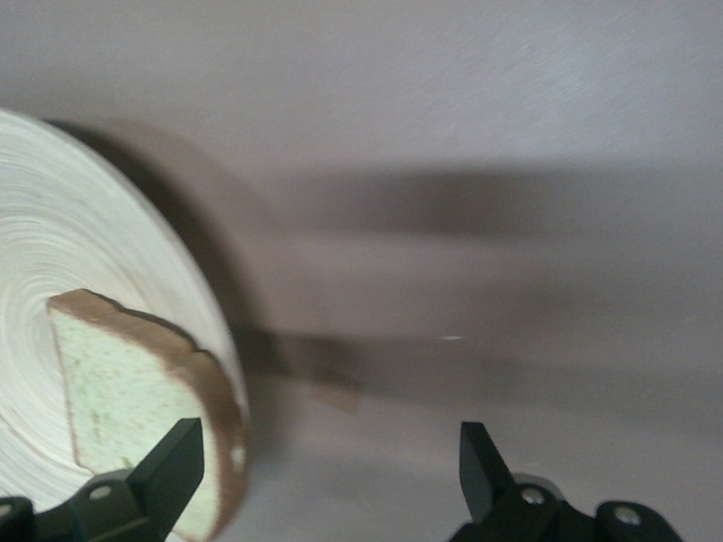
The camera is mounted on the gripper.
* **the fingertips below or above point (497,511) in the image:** above
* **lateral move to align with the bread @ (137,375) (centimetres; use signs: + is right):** -10.6
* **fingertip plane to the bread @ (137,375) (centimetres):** 6.2
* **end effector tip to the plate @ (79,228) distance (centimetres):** 19.4
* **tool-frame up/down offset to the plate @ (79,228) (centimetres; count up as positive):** 7.5
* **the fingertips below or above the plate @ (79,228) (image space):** below
